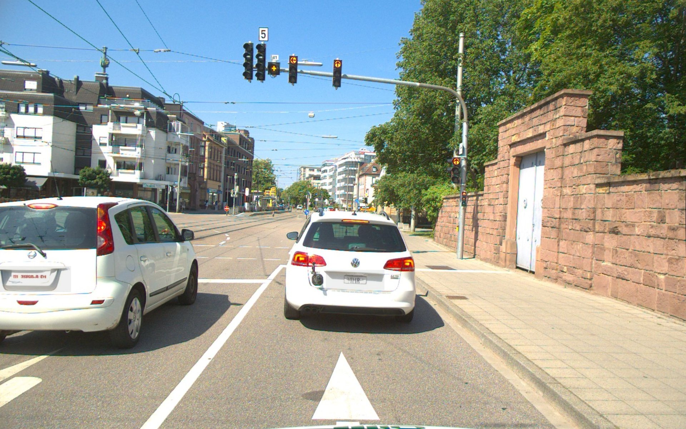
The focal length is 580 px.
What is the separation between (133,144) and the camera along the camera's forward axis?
73.9 metres

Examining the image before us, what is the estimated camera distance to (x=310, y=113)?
151ft

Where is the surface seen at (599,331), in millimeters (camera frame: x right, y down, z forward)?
(3001, 1376, 6899)

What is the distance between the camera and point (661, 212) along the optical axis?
8533mm

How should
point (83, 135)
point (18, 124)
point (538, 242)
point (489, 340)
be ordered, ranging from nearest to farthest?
point (489, 340) → point (538, 242) → point (18, 124) → point (83, 135)

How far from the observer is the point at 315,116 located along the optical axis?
152ft

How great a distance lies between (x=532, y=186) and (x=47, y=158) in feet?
218

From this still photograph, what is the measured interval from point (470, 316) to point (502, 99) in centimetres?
2257

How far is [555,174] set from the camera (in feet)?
40.9

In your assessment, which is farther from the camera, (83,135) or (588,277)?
(83,135)

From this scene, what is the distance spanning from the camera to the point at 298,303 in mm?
7185

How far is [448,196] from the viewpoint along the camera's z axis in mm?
24129

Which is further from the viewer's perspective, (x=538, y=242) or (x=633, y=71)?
(x=633, y=71)

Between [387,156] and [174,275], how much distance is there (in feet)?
87.9

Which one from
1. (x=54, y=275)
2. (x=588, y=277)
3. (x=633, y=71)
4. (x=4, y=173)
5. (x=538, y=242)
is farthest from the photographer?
(x=4, y=173)

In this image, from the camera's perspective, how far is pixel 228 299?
9.16 m

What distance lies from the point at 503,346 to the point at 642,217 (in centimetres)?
423

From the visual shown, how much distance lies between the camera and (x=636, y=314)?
814 centimetres

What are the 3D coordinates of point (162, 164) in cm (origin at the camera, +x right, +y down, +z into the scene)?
(-2500, -592, 7731)

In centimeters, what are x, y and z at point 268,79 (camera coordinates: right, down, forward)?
(-255, -399, 1833)

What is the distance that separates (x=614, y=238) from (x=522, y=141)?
17.7 feet

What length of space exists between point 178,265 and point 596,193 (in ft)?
24.6

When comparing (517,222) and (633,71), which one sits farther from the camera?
(633,71)
